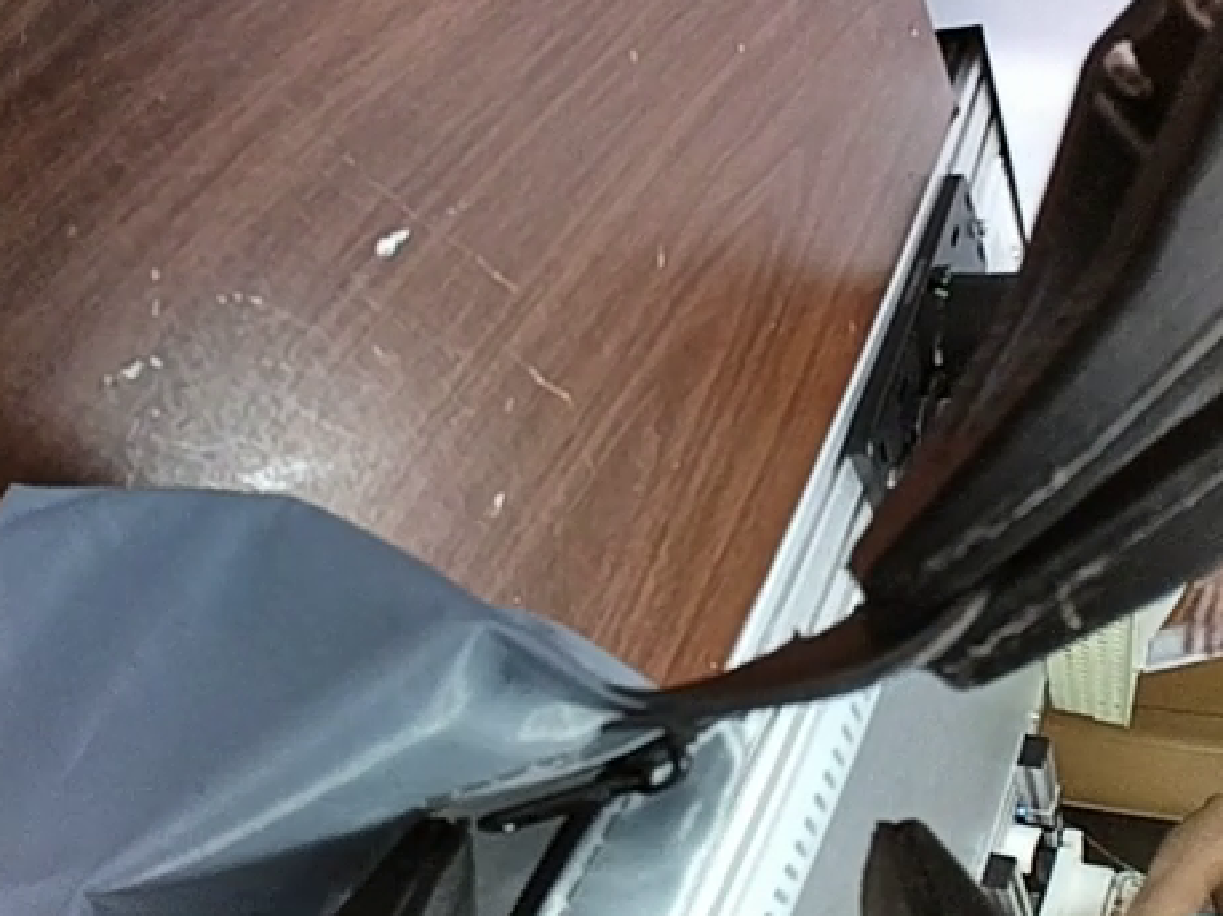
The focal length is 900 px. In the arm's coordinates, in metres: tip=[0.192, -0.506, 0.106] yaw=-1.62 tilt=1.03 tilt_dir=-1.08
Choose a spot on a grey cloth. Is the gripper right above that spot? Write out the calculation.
Grey cloth: at (177, 709)
Where the gripper would land: (670, 865)
Error right in the picture ≈ -0.039 m
Error up in the picture ≈ 0.019 m
Picture right, in the arm's axes = (cos(yaw), sin(yaw)) = (cos(-1.62), sin(-1.62)) = (-0.049, -0.999)
Picture up, in the arm's axes = (-sin(yaw), cos(yaw)) = (0.999, -0.049)
Move = error right × picture right + error up × picture up = -0.039 × (-0.049, -0.999) + 0.019 × (0.999, -0.049) = (0.021, 0.038) m
Goal = tip + move = (0.192, -0.506) + (0.021, 0.038) = (0.213, -0.468) m
Distance to move = √(0.021² + 0.038²) = 0.043 m
Lined up (within 0.02 m)? 0.043 ≥ 0.02, so no
